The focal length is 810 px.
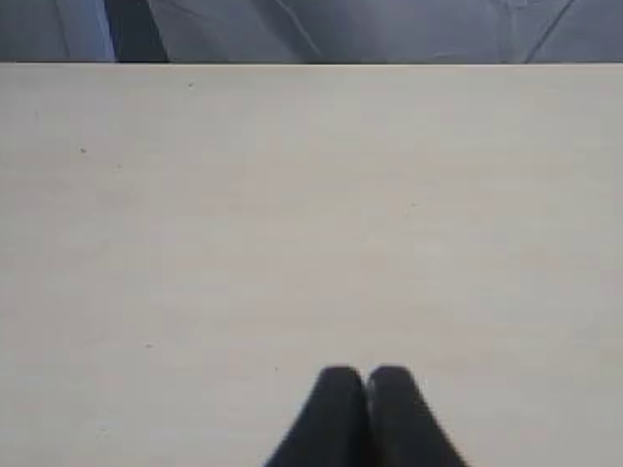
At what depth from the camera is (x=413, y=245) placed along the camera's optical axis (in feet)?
1.504

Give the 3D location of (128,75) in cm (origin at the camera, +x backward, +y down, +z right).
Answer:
(-67.9, -13.1, -15.0)

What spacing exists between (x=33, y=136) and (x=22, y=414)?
0.279 meters

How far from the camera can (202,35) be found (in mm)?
951

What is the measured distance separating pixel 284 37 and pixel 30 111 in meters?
0.356

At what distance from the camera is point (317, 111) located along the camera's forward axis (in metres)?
0.607

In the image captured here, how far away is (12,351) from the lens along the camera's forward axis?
1.326 ft

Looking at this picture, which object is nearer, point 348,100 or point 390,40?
point 348,100

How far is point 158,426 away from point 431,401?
11.9cm

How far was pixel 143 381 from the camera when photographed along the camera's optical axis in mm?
382

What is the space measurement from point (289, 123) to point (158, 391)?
0.271 metres

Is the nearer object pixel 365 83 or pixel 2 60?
pixel 365 83

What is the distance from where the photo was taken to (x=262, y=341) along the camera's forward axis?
398mm

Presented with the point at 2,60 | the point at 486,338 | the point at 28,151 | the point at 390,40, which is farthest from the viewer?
the point at 2,60

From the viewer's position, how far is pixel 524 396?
0.359 metres

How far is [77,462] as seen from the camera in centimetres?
34.5

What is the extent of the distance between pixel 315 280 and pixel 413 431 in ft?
1.120

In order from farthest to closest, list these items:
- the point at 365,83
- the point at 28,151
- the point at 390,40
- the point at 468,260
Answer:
1. the point at 390,40
2. the point at 365,83
3. the point at 28,151
4. the point at 468,260

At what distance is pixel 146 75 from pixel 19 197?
0.636ft

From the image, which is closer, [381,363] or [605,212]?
[381,363]

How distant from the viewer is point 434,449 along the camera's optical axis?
91mm

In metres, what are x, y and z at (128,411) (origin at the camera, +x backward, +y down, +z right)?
(-0.366, 0.078, -0.080)

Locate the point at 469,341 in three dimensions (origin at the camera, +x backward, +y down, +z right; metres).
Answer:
(-0.389, 0.052, 0.076)
